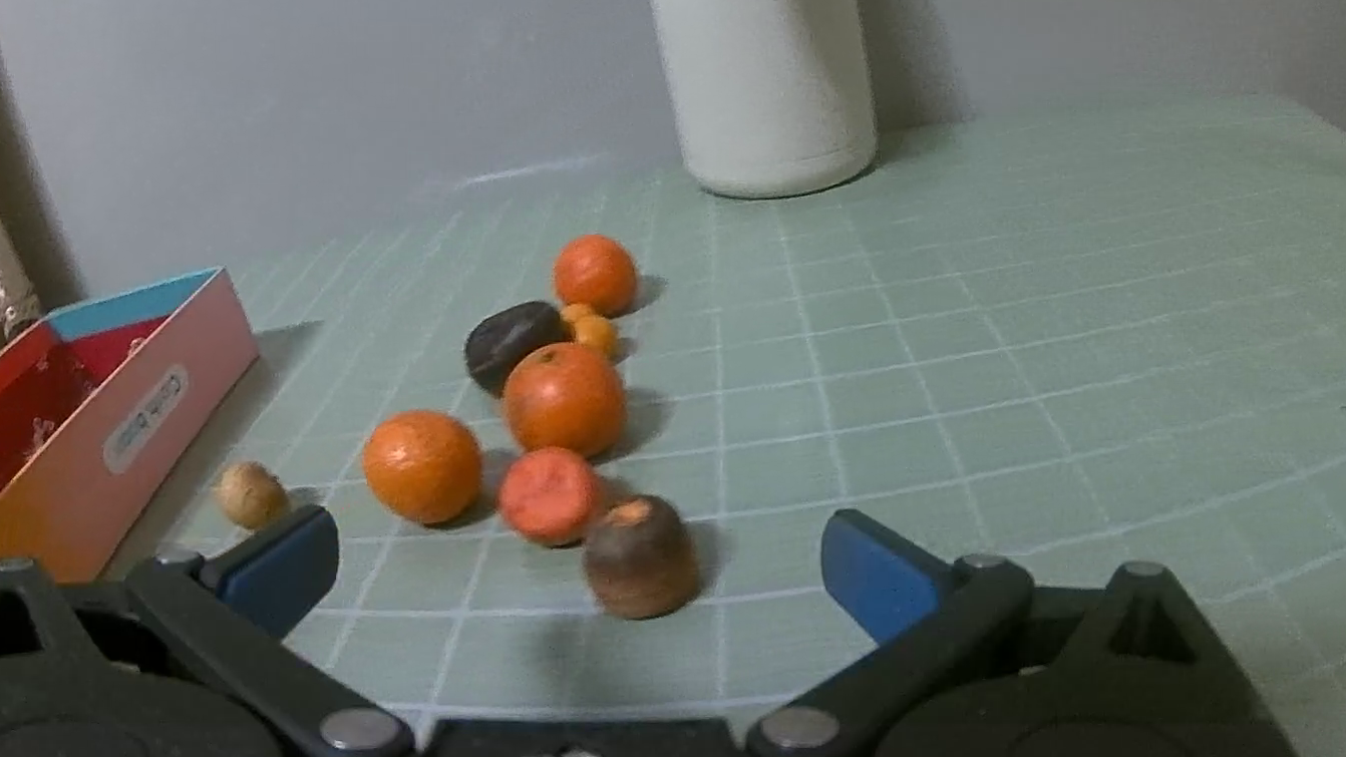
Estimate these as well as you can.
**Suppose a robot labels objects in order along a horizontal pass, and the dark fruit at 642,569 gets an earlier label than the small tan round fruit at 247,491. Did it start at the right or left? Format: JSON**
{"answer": "right"}

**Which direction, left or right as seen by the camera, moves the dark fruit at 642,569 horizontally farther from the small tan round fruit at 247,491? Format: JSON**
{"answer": "right"}

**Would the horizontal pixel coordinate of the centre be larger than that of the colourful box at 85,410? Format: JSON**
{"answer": "yes"}

